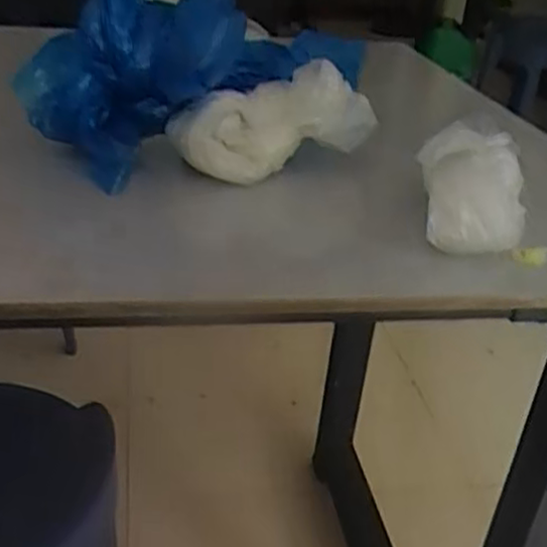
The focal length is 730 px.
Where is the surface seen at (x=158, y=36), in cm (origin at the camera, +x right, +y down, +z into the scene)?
(-7.7, -15.7, 48.8)

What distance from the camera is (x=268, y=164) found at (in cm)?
51.7

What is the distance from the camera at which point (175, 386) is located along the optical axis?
141.1 cm

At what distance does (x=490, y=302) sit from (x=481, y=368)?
54.20 inches

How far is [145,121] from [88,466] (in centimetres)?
31.8

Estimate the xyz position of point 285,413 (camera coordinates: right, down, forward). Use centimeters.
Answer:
(2.4, 27.9, 144.7)

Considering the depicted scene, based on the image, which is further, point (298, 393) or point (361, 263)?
point (298, 393)

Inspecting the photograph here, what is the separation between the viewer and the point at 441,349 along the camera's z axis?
5.630ft

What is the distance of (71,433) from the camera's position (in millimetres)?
678

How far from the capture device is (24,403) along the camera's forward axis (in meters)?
0.706

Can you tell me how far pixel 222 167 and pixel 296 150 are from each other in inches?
2.35

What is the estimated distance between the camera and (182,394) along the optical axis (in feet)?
4.634

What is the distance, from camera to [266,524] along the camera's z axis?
1.169m

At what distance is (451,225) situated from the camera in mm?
428

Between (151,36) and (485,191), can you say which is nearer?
(485,191)

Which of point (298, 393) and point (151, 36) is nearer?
point (151, 36)

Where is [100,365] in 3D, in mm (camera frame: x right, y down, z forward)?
(-356, 189, 1480)

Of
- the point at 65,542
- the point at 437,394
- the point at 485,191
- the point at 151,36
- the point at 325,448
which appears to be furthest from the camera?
the point at 437,394

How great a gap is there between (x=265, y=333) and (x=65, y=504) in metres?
0.823

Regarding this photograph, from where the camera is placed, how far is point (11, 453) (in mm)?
656

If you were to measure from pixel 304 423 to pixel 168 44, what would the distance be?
3.517ft

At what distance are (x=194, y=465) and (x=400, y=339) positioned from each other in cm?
68.5

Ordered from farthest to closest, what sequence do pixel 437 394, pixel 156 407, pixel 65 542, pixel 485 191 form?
pixel 437 394, pixel 156 407, pixel 65 542, pixel 485 191
